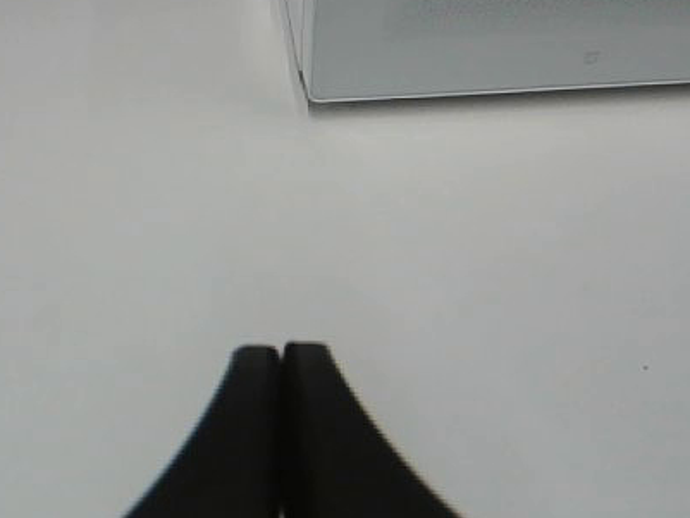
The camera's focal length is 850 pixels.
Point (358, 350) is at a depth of 30 cm.
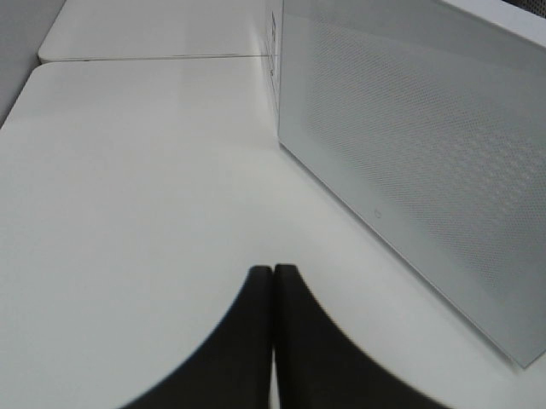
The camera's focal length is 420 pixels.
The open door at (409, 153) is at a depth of 25 cm.
